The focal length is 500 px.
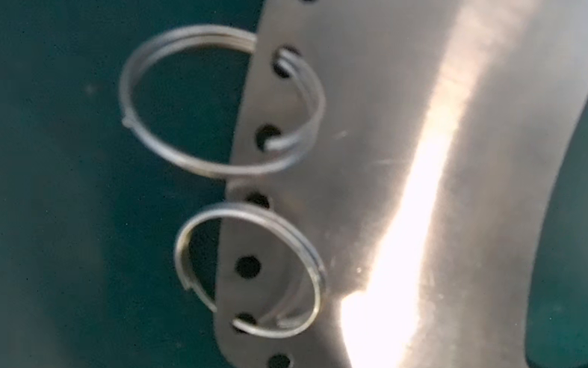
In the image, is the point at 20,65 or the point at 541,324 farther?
the point at 541,324

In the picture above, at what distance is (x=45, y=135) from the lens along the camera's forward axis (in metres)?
0.072

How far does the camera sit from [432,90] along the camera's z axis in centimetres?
7.2

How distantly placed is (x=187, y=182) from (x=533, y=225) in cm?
5.8

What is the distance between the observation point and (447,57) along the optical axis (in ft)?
0.232

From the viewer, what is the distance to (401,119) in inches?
2.89

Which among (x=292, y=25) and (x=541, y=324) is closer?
(x=292, y=25)

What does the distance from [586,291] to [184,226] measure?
2.92 inches

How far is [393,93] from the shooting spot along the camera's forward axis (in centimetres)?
7.2

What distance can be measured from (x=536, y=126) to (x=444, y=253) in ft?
0.080

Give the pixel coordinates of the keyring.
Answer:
(313, 105)

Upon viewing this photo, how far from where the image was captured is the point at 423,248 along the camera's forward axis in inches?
3.21

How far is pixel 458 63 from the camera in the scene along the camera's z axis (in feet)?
0.233

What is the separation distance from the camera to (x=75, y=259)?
7.9cm

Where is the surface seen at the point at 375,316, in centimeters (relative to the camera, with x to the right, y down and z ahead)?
(1.5, 2.2, 8.5)

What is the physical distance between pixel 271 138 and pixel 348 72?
0.014 meters

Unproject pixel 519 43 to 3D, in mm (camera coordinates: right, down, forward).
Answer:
(34, -19, 71)
